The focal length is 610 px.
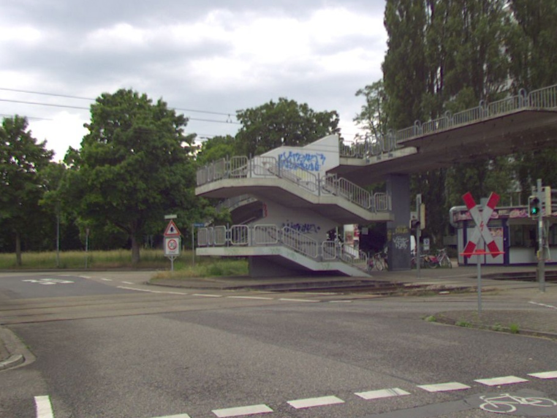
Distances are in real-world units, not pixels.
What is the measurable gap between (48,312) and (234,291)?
7755 millimetres

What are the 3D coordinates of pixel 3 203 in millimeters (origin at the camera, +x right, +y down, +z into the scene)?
(-21437, -413, 47998)

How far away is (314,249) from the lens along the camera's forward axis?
1175 inches

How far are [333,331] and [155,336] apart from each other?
3.06 metres

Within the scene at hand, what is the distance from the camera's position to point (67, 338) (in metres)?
10.6

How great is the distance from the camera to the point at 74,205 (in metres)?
46.8

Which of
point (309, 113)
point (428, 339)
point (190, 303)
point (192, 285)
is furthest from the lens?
point (309, 113)

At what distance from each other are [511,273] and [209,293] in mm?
16386

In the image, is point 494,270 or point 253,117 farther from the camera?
point 253,117

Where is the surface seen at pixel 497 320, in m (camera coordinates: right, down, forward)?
(3.91, 1.94, 10.78)

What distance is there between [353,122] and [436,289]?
5755cm

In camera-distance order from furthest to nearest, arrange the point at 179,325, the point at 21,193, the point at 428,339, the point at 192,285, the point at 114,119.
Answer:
the point at 21,193 → the point at 114,119 → the point at 192,285 → the point at 179,325 → the point at 428,339

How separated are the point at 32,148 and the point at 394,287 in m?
38.7

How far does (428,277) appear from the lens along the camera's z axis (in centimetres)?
2910

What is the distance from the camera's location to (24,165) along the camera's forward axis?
49204 millimetres

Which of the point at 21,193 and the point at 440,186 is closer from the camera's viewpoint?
the point at 21,193

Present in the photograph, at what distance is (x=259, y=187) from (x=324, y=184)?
5494 millimetres

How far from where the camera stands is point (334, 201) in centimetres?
2735

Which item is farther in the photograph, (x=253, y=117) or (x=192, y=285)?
(x=253, y=117)

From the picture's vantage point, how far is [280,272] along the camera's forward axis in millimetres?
29054

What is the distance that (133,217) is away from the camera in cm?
4635

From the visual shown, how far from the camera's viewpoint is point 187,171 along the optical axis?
1832 inches

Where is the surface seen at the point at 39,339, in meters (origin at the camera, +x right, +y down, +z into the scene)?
(-4.14, 2.21, 10.55)
